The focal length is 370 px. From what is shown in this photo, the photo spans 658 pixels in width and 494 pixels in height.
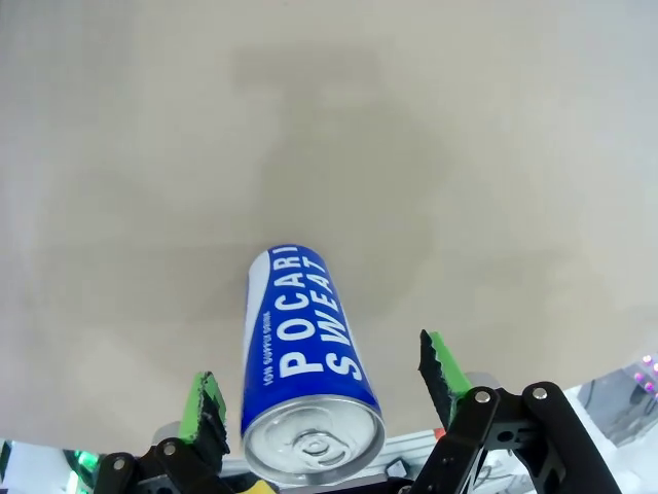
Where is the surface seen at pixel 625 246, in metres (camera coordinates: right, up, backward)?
(0.290, 0.007, -0.284)

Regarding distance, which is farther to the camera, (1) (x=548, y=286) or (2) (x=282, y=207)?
(1) (x=548, y=286)

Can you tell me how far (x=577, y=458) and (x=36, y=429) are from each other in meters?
0.43

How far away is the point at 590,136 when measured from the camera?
230 mm

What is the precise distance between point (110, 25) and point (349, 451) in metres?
0.24

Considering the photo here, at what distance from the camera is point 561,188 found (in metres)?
0.24

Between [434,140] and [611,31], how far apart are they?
0.636 ft

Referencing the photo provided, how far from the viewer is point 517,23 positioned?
0.19 metres

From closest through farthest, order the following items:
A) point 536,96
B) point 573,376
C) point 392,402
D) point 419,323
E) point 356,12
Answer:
point 356,12
point 536,96
point 419,323
point 392,402
point 573,376

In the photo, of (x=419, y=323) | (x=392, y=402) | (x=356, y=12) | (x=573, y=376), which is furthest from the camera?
(x=573, y=376)

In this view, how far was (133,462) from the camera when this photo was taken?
8.9 cm

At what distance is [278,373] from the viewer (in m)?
0.12

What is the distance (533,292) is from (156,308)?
0.29m

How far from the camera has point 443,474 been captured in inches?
2.92

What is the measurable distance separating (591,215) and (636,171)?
7.3 cm

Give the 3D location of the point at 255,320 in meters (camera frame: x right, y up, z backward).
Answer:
(-0.032, -0.029, -0.155)

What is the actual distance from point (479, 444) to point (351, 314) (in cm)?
17.9

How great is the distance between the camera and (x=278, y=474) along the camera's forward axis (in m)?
0.12

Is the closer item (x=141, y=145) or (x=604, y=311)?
(x=141, y=145)

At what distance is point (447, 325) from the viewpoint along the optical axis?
278 mm

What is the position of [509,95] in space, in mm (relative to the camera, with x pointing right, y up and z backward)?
(118, 104, -210)

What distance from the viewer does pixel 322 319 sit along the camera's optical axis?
14.8 cm
